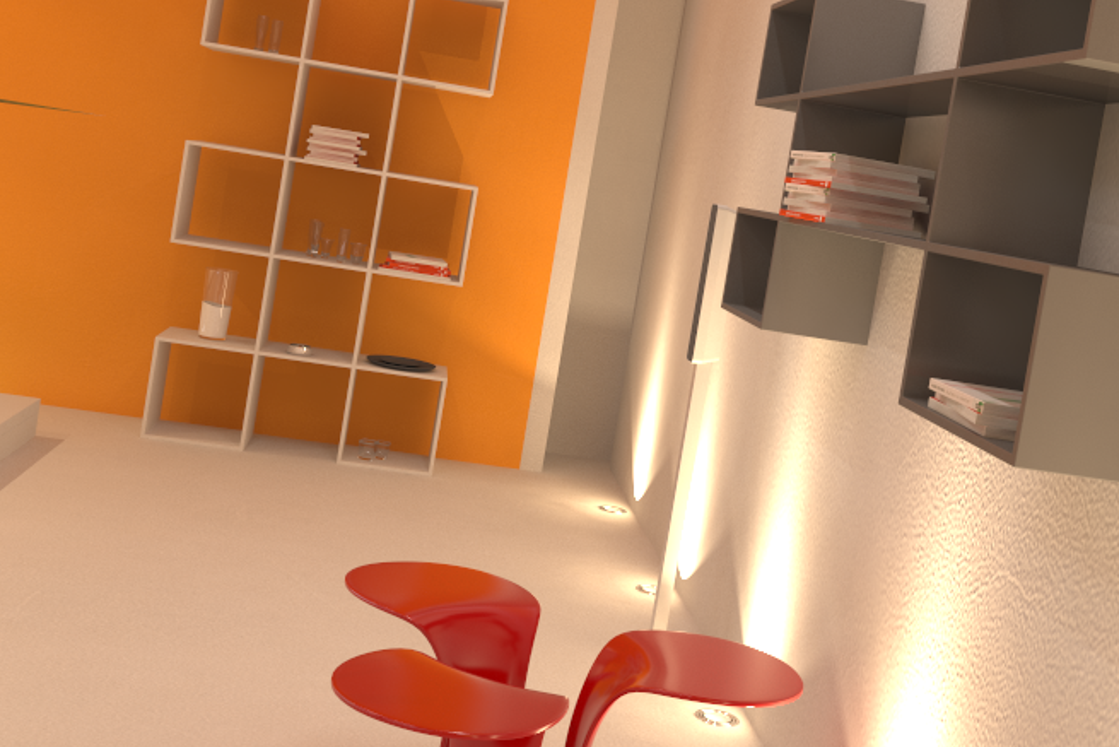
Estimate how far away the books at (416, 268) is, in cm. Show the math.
Endpoints: (382, 266), (448, 269)
True size ≈ 27.8 cm
Size in pixels = √((448 − 382)² + (269 − 266)²) = 66 px
Focal length ≈ 1520 px
Depth = focal length × true size ÷ size in pixels = 1520 × 27.8 ÷ 66 = 640.2 cm
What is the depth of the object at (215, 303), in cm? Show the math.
Endpoints: (222, 268), (212, 338)
True size ≈ 29.2 cm
Size in pixels = √((222 − 212)² + (338 − 268)²) = 71 px
Depth = focal length × true size ÷ size in pixels = 1520 × 29.2 ÷ 71 = 625.1 cm
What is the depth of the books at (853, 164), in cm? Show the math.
Endpoints: (790, 156), (935, 175)
True size ≈ 30.9 cm
Size in pixels = √((935 − 790)² + (175 − 156)²) = 146 px
Depth = focal length × true size ÷ size in pixels = 1520 × 30.9 ÷ 146 = 321.7 cm
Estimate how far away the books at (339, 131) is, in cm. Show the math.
Endpoints: (310, 129), (369, 135)
True size ≈ 24.6 cm
Size in pixels = √((369 − 310)² + (135 − 129)²) = 59 px
Depth = focal length × true size ÷ size in pixels = 1520 × 24.6 ÷ 59 = 633.8 cm
